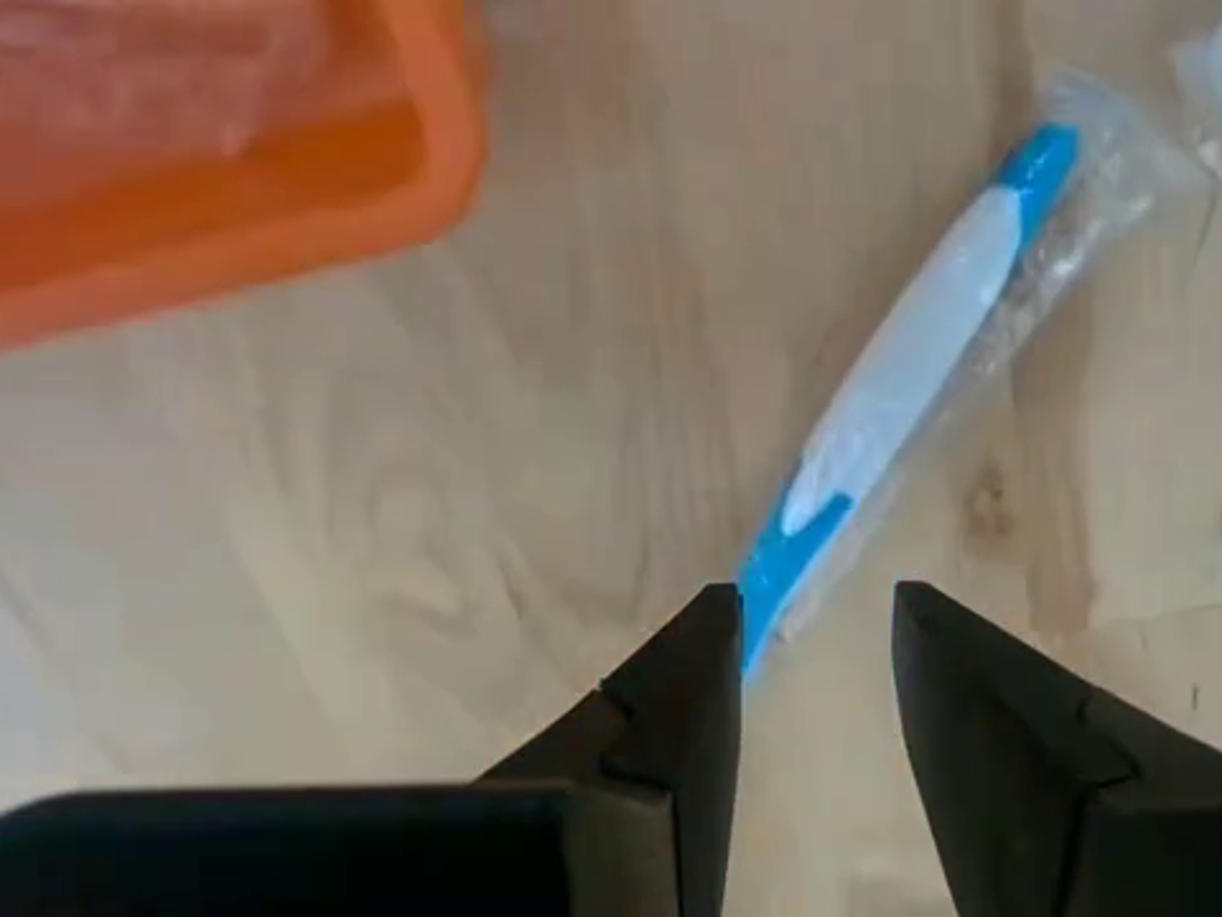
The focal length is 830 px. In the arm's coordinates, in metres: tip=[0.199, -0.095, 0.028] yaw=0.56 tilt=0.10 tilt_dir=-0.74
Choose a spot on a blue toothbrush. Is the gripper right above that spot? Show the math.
Blue toothbrush: at (902, 408)
Spot straight below the gripper: (790, 497)
Gap right in the image ≈ 0.017 m
Gap up in the image ≈ 0.016 m
Image right, in the arm's axes = (cos(yaw), sin(yaw)) = (cos(0.56), sin(0.56)) = (0.847, 0.531)
Image up, in the arm's axes = (-sin(yaw), cos(yaw)) = (-0.531, 0.847)
Move = gap right · image right + gap up · image up = 0.017 · (0.847, 0.531) + 0.016 · (-0.531, 0.847) = (0.006, 0.023) m
Target = tip + move = (0.199, -0.095) + (0.006, 0.023) = (0.205, -0.072) m
Distance to move = √(0.006² + 0.023²) = 0.024 m
Lined up (within 0.02 m)? 0.024 ≥ 0.02, so no
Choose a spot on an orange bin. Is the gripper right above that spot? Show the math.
Orange bin: at (192, 143)
Spot straight below the gripper: (790, 497)
Gap right in the image ≈ -0.085 m
Gap up in the image ≈ 0.056 m
Image right, in the arm's axes = (cos(yaw), sin(yaw)) = (cos(0.56), sin(0.56)) = (0.847, 0.531)
Image up, in the arm's axes = (-sin(yaw), cos(yaw)) = (-0.531, 0.847)
Move = gap right · image right + gap up · image up = -0.085 · (0.847, 0.531) + 0.056 · (-0.531, 0.847) = (-0.102, 0.002) m
Target = tip + move = (0.199, -0.095) + (-0.102, 0.002) = (0.097, -0.093) m
Distance to move = √((-0.102)² + 0.002²) = 0.102 m
Lined up (within 0.02 m)? 0.102 ≥ 0.02, so no
